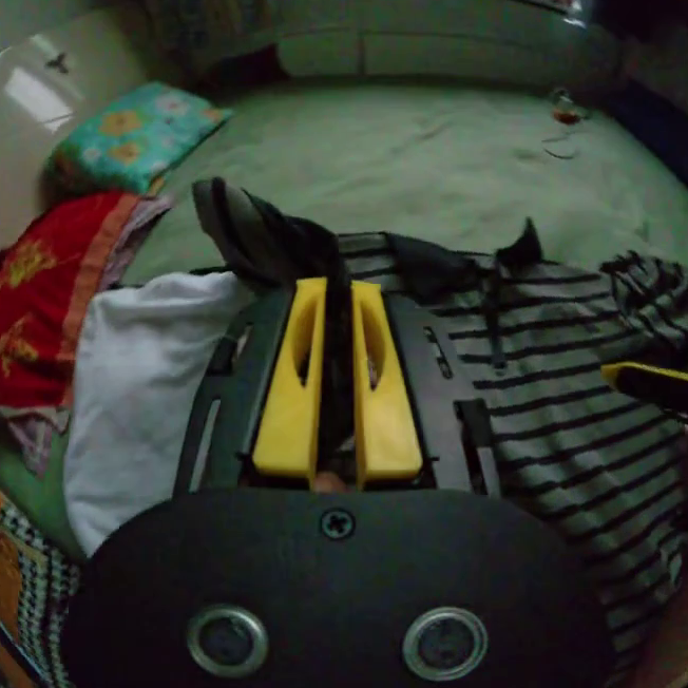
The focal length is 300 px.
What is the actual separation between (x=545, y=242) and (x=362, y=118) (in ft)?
2.092

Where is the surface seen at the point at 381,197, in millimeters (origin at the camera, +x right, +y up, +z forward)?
(72, 276, 518)

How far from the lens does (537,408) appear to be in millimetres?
318

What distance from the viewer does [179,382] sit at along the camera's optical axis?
11.34 inches

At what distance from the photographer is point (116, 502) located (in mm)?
243

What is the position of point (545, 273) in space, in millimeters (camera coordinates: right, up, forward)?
(302, 96, 376)

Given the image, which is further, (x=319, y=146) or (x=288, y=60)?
(x=288, y=60)

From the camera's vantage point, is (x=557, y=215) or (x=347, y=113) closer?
(x=557, y=215)

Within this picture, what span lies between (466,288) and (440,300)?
44mm

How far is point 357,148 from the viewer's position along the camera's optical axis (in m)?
0.619

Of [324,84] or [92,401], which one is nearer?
[92,401]

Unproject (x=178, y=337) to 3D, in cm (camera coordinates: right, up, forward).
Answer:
(-18.3, 0.3, 30.2)

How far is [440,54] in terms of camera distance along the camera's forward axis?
83.9 cm

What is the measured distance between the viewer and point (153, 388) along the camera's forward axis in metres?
0.278

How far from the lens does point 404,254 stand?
0.382m

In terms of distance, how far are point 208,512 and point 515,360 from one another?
15.31 inches

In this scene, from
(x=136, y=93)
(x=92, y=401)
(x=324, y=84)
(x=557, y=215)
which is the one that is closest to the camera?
(x=92, y=401)

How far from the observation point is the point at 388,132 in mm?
658

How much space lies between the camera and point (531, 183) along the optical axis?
20.51 inches

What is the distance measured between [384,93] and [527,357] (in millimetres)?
1042

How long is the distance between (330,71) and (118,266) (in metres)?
1.225

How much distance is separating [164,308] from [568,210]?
2.403 ft

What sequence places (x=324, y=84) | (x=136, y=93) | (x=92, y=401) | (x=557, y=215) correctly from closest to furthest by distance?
1. (x=92, y=401)
2. (x=557, y=215)
3. (x=136, y=93)
4. (x=324, y=84)
